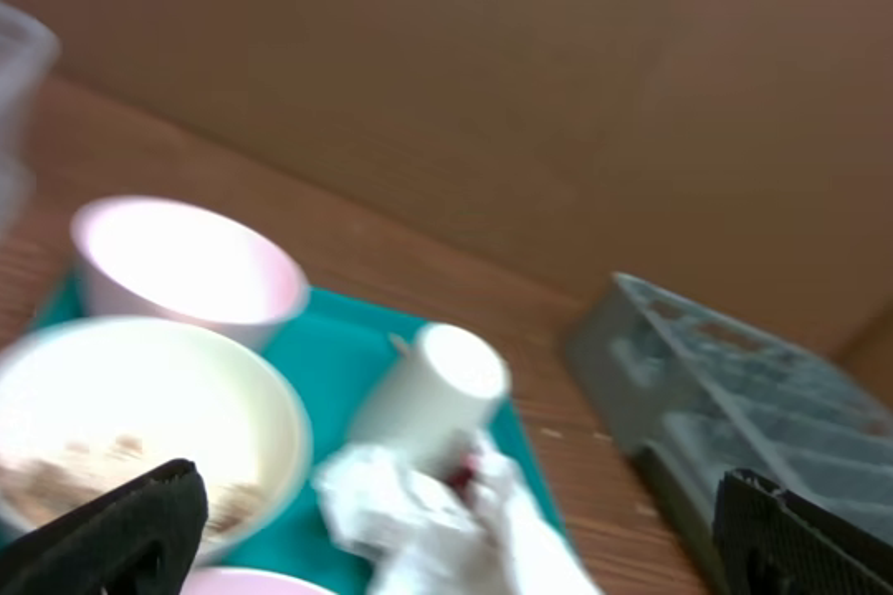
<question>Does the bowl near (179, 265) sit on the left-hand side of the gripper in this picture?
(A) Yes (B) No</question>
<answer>A</answer>
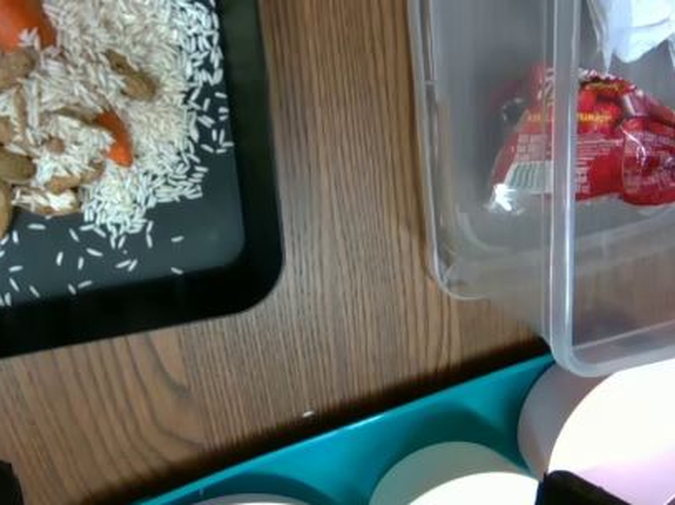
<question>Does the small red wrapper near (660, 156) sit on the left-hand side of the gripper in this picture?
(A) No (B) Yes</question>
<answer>A</answer>
